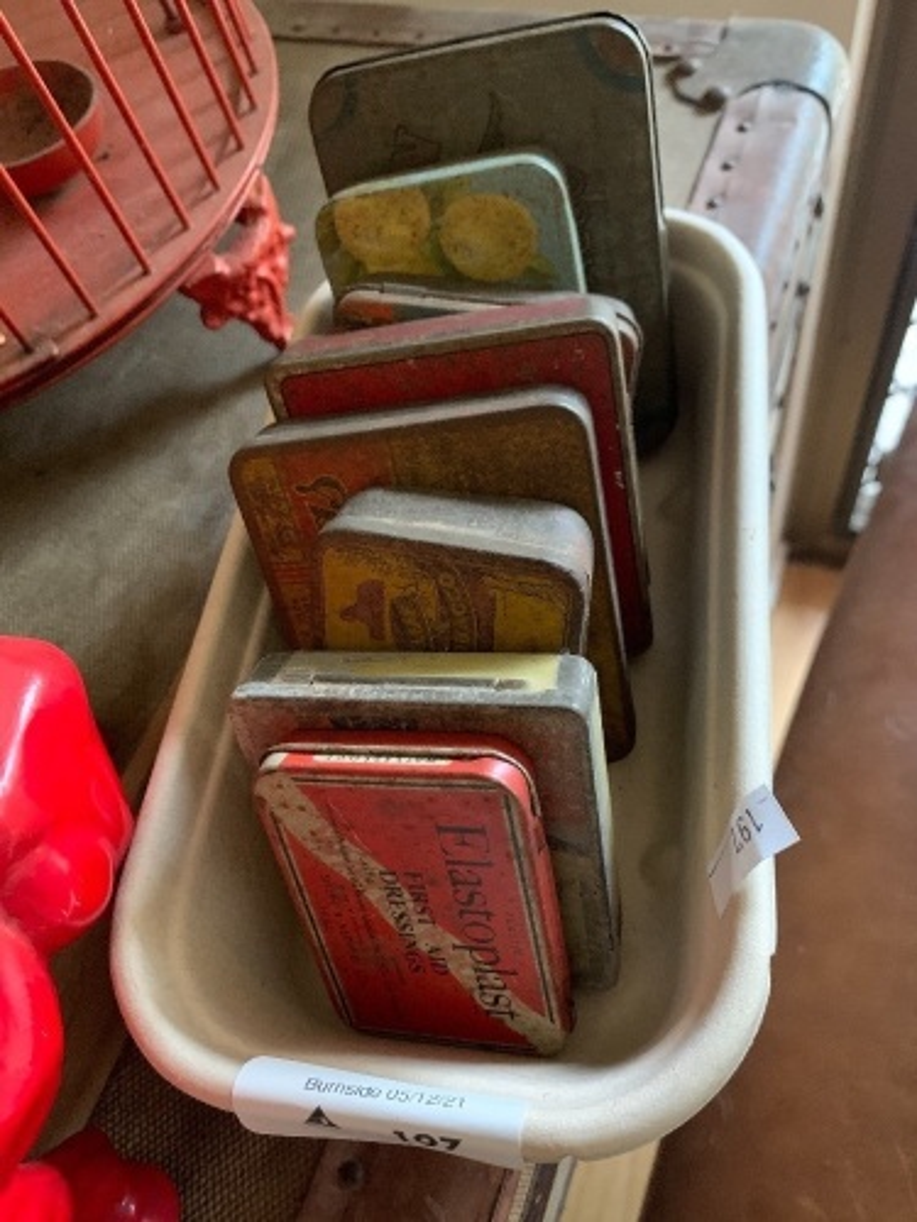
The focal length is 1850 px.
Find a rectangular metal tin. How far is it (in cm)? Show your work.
Position in the image: (519, 116)
Opposite edges: (397, 52), (666, 252)
Size in the image = sqrt((666 - 397)**2 + (252 - 52)**2) = 335 px
True size ~ 14.0 cm
Distance = focal length * true size / size in the image = 1850 * 14.0 / 335 = 77.3 cm
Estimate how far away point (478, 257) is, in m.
0.756
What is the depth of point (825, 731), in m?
1.002
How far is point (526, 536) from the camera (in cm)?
67.3
